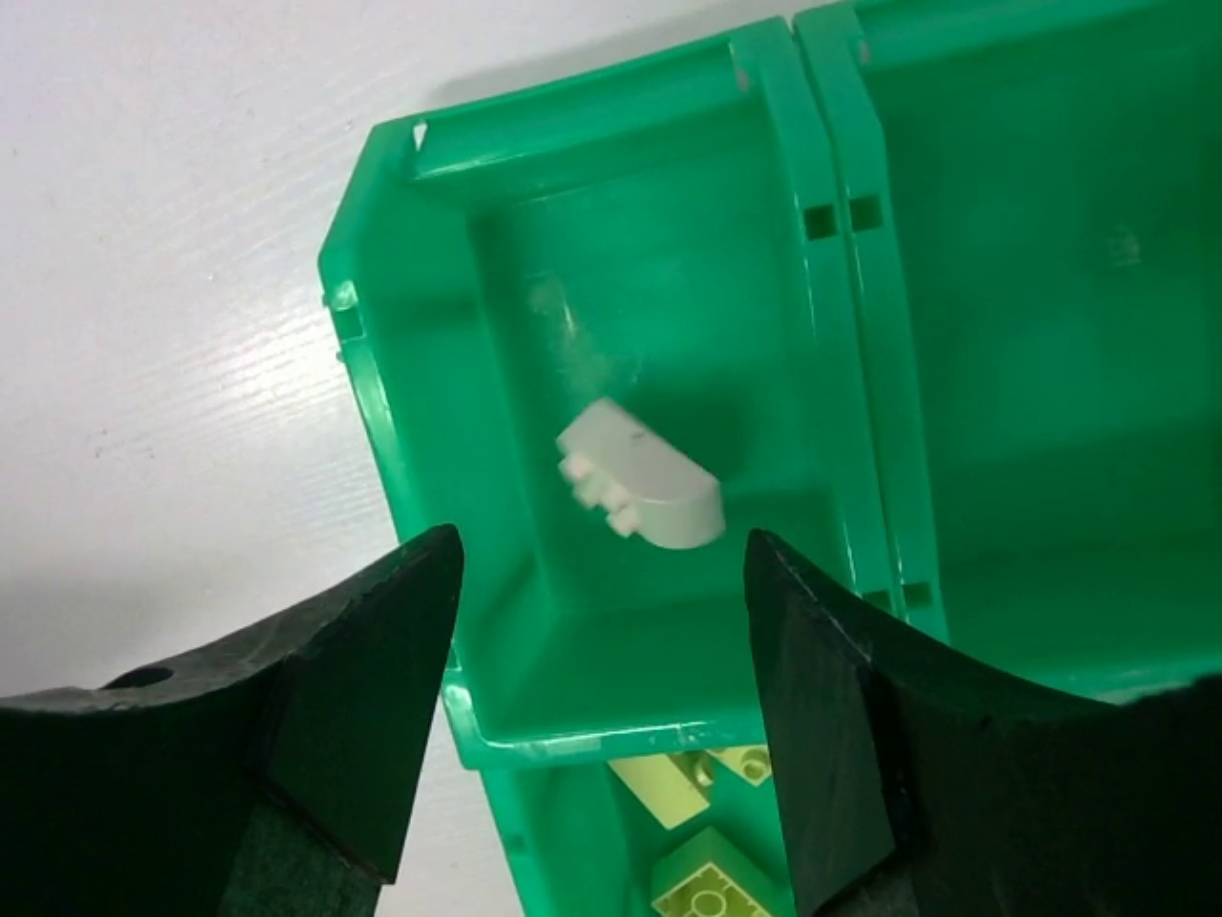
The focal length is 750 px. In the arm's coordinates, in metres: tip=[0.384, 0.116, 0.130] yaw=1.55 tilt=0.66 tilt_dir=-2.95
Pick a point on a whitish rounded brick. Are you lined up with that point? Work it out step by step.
Whitish rounded brick: pixel (644, 480)
Spot straight below the gripper: (647, 463)
Offset right in the image ≈ -0.001 m
Offset up in the image ≈ -0.004 m
Image right, in the arm's axes = (cos(yaw), sin(yaw)) = (cos(1.55), sin(1.55)) = (0.021, 1.000)
Image up, in the arm's axes = (-sin(yaw), cos(yaw)) = (-1.000, 0.021)
Move = offset right * image right + offset up * image up = -0.001 * (0.021, 1.000) + (-0.004) * (-1.000, 0.021) = (0.004, -0.001) m
Goal = tip + move = (0.384, 0.116) + (0.004, -0.001) = (0.388, 0.115) m
Distance to move = sqrt(0.004^2 + (-0.001)^2) = 0.004 m
Lined up (within 0.02 m)? 0.004 < 0.02, so yes
